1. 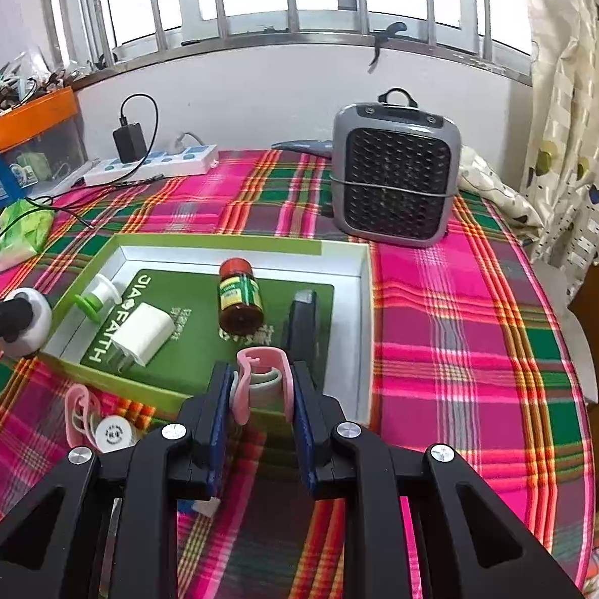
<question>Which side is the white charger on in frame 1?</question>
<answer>left</answer>
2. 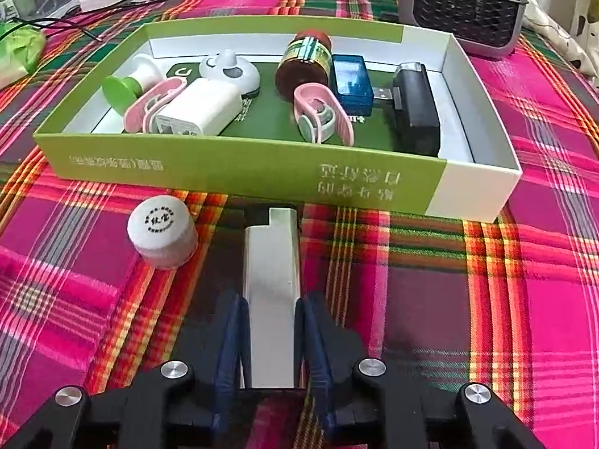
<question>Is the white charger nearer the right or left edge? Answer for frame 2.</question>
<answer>left</answer>
